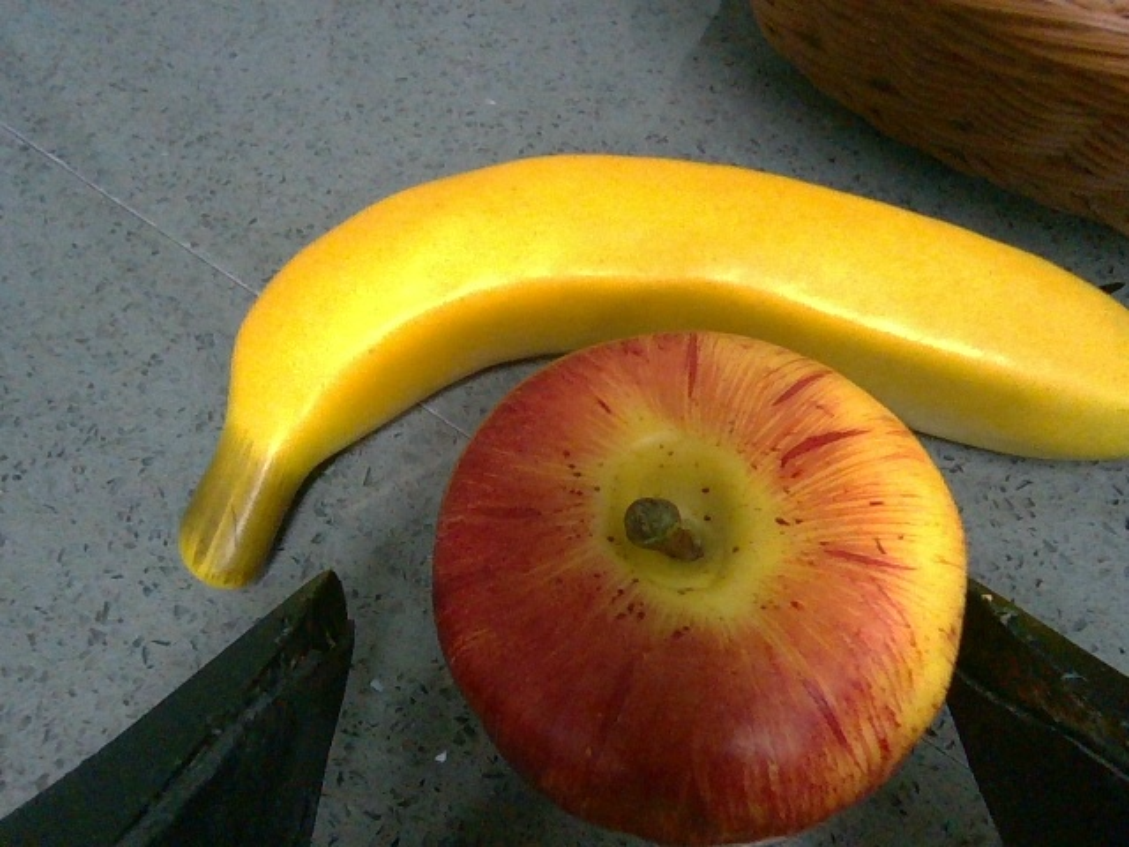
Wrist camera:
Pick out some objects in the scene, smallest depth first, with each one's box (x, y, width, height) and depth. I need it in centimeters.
yellow banana: [180, 155, 949, 431]; 12.5 cm
brown wicker basket: [751, 0, 378, 233]; 14.2 cm

